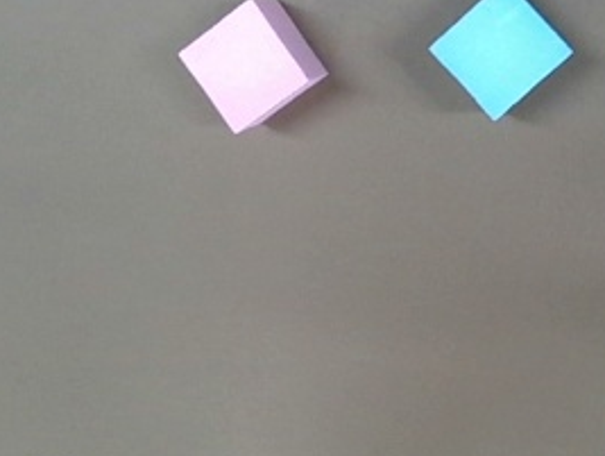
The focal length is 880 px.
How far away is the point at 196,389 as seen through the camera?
2.230 feet

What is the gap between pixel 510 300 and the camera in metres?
0.60

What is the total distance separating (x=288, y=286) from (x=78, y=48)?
22.5 cm

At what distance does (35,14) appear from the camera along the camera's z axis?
63.5 centimetres

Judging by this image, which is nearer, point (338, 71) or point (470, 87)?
point (470, 87)

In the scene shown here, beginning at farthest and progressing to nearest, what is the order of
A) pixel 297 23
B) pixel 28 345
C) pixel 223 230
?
pixel 28 345 → pixel 223 230 → pixel 297 23

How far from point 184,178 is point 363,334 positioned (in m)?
0.17

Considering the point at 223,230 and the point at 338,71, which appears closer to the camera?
the point at 338,71

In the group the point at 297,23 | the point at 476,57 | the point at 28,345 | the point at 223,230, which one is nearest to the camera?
the point at 476,57

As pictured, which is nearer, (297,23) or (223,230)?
(297,23)

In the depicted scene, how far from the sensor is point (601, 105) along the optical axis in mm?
557

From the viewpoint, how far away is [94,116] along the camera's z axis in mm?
644

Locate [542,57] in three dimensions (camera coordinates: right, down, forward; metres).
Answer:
(0.142, -0.100, 0.503)

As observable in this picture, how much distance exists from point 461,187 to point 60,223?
0.30 metres

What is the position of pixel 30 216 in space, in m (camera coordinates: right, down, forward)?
(-0.200, -0.009, 0.675)

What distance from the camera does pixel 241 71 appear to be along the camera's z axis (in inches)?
21.65

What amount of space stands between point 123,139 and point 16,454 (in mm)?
277

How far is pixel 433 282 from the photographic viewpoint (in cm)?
61.5

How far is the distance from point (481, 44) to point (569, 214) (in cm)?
14.3

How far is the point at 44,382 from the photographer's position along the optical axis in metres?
0.71

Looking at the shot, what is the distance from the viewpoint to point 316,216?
0.62m

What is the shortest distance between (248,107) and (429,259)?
0.17 m

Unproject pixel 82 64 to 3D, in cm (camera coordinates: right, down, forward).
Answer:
(-15.4, -11.6, 63.5)
